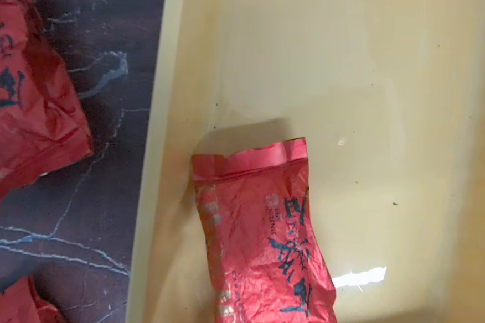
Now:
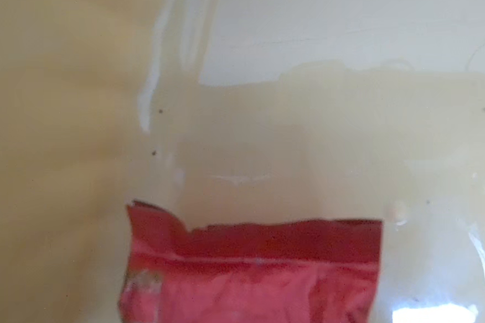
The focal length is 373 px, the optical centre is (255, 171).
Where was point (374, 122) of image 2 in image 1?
[325, 98]
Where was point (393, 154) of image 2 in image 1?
[336, 112]
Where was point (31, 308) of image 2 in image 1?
[178, 203]
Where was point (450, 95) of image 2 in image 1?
[357, 81]
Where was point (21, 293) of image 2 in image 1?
[177, 193]
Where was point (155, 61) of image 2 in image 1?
[214, 79]
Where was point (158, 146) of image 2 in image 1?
[218, 124]
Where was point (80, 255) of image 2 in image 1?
[188, 183]
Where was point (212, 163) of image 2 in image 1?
[248, 129]
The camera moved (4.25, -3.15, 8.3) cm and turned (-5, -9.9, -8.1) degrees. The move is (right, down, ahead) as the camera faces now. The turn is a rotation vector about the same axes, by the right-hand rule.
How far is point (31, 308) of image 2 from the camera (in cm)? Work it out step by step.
Match in image 1: (178, 203)
Lens distortion: small, but non-square pixels can throw off triangulation
Estimated depth ≈ 8.0 cm
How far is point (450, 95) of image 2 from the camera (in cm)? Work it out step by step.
Match in image 1: (357, 81)
Lens distortion: small, but non-square pixels can throw off triangulation
Estimated depth ≈ 8.8 cm
